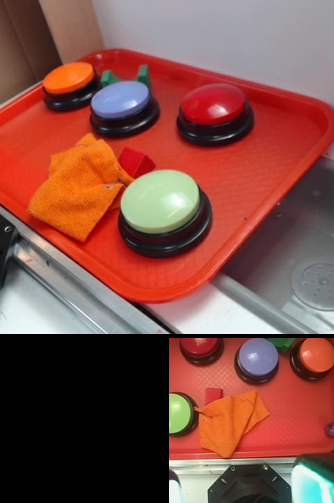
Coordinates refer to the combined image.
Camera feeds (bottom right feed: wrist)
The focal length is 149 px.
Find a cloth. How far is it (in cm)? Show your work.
Pixel: (230, 422)
Opposite edges: (199, 436), (269, 412)
Span in pixels = √((269 - 199)² + (436 - 412)²) = 74 px
Physical span ≈ 14.6 cm
Distance from the camera = focal length · physical span / span in pixels = 149 · 14.6 / 74 = 29.4 cm
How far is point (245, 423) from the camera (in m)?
0.28
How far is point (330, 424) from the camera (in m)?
0.29
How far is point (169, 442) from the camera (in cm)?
30.0
